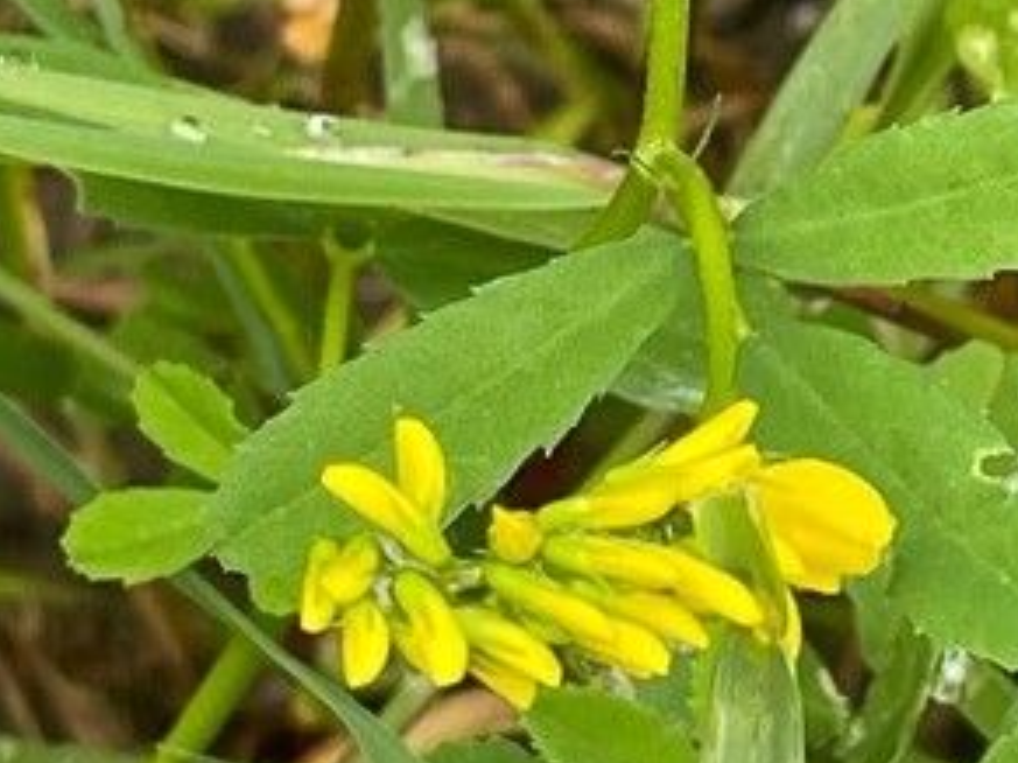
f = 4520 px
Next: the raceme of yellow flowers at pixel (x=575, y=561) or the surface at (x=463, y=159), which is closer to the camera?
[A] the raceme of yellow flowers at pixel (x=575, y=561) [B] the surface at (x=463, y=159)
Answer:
[A]
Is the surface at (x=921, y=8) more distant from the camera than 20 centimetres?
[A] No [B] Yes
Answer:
[B]
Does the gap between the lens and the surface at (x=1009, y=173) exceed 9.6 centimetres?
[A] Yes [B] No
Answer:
[A]
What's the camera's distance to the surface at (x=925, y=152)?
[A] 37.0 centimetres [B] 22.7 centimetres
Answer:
[B]
